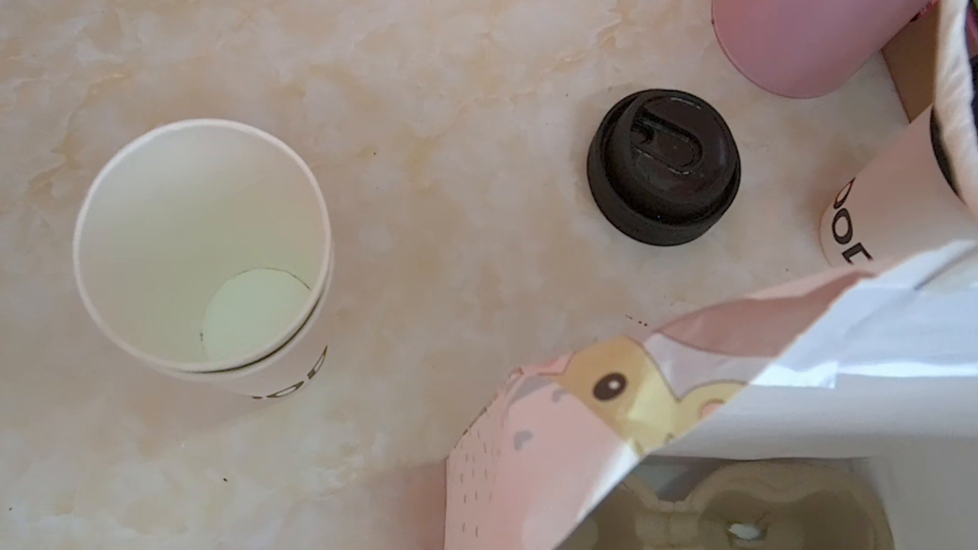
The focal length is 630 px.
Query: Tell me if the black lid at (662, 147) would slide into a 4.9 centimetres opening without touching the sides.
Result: No.
